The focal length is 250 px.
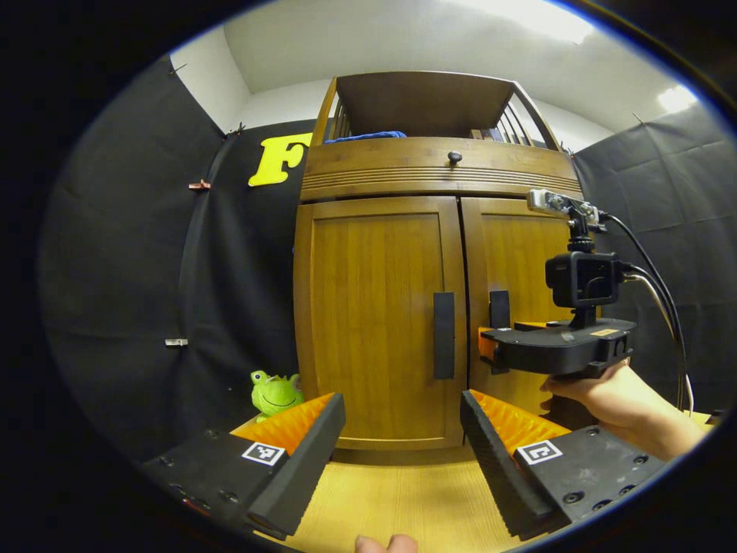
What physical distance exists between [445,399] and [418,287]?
224 mm

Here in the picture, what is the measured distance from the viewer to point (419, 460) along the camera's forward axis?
0.38m

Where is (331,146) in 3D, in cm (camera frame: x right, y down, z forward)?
(-8.6, -30.6, 44.3)

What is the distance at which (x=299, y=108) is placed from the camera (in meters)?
1.06

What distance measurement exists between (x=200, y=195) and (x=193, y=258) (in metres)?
0.33

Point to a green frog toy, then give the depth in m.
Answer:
[274, 393], 0.475 m

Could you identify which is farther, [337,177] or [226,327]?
[226,327]

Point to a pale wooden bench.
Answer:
(401, 499)

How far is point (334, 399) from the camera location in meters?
0.14

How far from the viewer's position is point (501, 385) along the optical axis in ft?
1.13

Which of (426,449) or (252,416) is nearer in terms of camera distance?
(426,449)

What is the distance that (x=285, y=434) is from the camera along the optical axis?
0.09 m

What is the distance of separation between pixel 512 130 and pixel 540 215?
0.54 meters

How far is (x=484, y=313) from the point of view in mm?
358

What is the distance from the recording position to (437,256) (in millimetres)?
381

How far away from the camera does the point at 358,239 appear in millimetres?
400

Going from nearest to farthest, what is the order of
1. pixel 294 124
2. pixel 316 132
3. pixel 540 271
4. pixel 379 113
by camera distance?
pixel 540 271 < pixel 316 132 < pixel 379 113 < pixel 294 124

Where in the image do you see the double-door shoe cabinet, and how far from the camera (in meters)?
(378, 322), 0.382 meters

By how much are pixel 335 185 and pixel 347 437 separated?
0.54 m

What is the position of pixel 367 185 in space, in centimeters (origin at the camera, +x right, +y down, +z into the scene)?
(-0.6, -18.3, 41.0)
